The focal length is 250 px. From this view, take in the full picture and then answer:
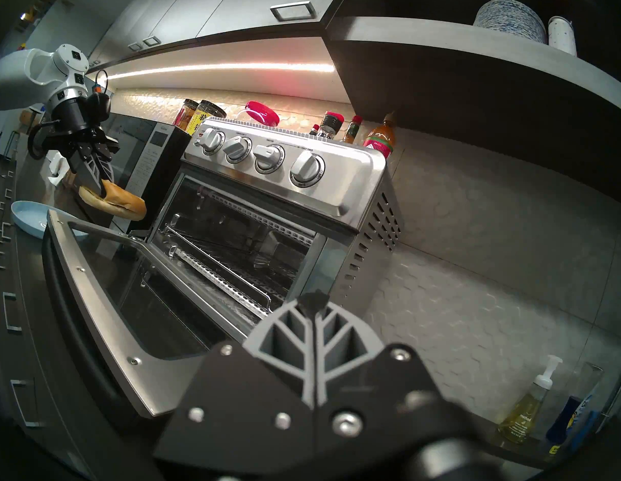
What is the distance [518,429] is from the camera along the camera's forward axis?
387 millimetres

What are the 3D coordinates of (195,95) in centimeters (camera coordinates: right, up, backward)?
(-59.0, 74.2, -116.5)

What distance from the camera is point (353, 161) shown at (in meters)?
0.306

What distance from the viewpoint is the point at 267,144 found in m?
0.376

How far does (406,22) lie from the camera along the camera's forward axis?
40.3 cm

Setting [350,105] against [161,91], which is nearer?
[350,105]

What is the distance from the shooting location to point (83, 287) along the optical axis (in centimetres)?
20.6

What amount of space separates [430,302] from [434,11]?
2.741 ft

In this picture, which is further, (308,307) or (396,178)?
(396,178)

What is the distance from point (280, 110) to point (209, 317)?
815mm

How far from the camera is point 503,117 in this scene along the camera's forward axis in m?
0.444

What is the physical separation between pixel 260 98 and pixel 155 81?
84.2cm

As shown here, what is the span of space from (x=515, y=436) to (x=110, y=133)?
4.110 feet

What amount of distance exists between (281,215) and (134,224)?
0.344 meters

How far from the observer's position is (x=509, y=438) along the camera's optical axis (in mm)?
390

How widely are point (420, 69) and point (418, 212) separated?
33.3cm

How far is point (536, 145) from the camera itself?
459 millimetres

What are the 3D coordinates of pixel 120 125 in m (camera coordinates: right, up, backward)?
(-0.528, 0.318, -0.599)

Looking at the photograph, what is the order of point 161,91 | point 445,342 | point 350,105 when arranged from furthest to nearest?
point 161,91 → point 350,105 → point 445,342

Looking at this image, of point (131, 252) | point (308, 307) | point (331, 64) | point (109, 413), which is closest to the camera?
point (308, 307)

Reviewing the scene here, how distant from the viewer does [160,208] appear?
0.476 metres

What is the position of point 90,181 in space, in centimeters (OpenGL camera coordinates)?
(-33.0, 8.8, -32.2)

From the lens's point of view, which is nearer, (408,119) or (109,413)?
(109,413)
